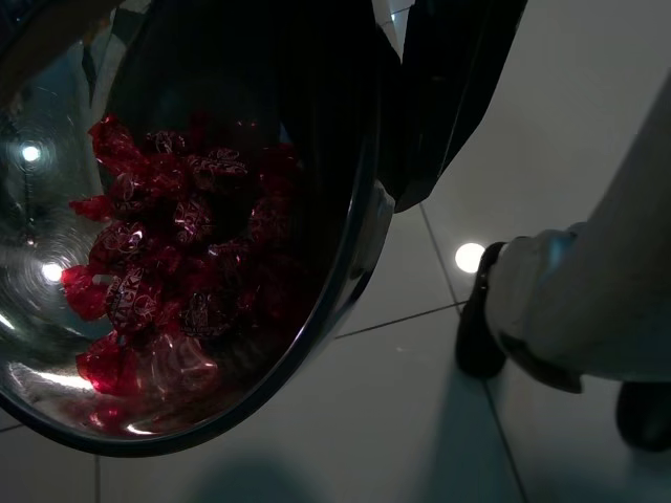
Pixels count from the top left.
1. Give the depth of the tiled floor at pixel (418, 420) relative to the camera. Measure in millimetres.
roughly 581 mm
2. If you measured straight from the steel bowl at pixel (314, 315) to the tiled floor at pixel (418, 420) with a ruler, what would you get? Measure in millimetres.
roughly 570 mm
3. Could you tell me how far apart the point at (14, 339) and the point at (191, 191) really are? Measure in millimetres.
roughly 73 mm
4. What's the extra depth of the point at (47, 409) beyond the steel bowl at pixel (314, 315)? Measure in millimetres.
roughly 41 mm
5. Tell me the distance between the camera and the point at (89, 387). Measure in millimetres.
roughly 120 mm
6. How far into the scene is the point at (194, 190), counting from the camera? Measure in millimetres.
roughly 140 mm
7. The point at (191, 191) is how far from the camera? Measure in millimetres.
roughly 140 mm
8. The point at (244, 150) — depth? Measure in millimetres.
roughly 137 mm
